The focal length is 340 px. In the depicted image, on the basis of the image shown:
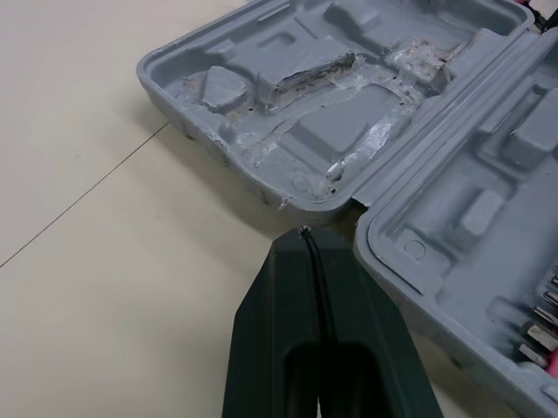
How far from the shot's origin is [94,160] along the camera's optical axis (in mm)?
171

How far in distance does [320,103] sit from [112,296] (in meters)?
0.137

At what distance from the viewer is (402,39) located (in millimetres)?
214

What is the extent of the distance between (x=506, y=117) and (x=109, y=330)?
0.214 m

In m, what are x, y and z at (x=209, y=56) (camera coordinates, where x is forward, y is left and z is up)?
(0.203, 0.038, 0.092)

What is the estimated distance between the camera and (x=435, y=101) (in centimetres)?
17.7

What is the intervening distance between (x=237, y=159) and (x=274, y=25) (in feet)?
0.401

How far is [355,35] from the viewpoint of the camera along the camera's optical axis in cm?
21.7

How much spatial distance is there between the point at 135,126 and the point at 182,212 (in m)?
0.063

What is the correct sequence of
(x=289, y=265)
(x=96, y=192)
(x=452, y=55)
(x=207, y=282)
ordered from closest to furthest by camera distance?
(x=289, y=265) → (x=207, y=282) → (x=96, y=192) → (x=452, y=55)

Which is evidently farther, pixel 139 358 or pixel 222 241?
pixel 222 241

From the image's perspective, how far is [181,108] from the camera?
0.170 m

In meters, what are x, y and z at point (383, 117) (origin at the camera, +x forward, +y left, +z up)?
(0.177, -0.058, 0.049)

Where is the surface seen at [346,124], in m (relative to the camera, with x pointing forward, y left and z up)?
(0.176, -0.038, 0.045)

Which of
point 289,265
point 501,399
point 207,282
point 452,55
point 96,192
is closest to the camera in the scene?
point 289,265

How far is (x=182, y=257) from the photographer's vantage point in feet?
0.461

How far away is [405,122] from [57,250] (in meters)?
0.174

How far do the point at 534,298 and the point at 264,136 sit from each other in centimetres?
13.4

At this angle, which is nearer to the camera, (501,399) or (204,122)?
(501,399)

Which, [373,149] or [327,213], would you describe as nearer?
[327,213]

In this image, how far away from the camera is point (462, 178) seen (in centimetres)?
15.8

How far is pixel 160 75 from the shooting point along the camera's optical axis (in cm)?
19.3

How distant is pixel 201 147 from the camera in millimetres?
172
